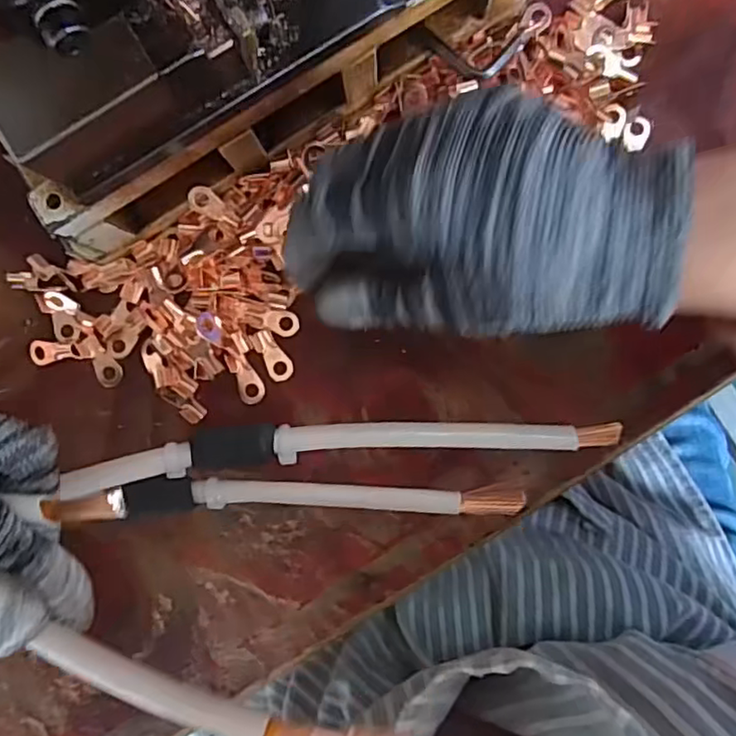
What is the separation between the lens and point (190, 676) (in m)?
0.287

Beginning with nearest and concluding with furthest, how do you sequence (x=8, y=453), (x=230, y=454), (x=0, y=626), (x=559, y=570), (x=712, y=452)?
(x=0, y=626) < (x=8, y=453) < (x=230, y=454) < (x=559, y=570) < (x=712, y=452)

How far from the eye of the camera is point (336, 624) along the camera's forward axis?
0.937 ft

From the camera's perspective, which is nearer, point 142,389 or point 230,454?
point 230,454

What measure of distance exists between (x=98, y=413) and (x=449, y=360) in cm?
16.3

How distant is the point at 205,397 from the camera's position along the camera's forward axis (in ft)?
0.932

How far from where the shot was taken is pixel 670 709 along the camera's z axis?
0.193 m

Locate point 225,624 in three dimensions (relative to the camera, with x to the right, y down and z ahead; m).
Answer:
(-0.066, 0.119, 0.288)

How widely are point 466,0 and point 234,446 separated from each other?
208 millimetres

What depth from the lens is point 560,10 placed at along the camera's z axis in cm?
27.4

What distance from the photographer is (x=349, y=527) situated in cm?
28.5

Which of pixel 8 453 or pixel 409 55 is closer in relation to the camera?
pixel 8 453

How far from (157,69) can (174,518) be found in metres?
0.192

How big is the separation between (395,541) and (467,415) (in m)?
0.066

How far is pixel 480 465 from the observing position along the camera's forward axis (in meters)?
0.279

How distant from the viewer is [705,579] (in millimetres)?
378

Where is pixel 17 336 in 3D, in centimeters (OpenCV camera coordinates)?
(-16.2, -1.4, 28.7)

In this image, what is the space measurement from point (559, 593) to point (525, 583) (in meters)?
0.018

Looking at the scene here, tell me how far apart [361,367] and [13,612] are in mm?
169

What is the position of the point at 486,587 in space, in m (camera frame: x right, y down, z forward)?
(0.066, 0.123, 0.348)

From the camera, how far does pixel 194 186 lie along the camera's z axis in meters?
0.267

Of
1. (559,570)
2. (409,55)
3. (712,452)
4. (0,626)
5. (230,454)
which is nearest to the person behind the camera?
(0,626)
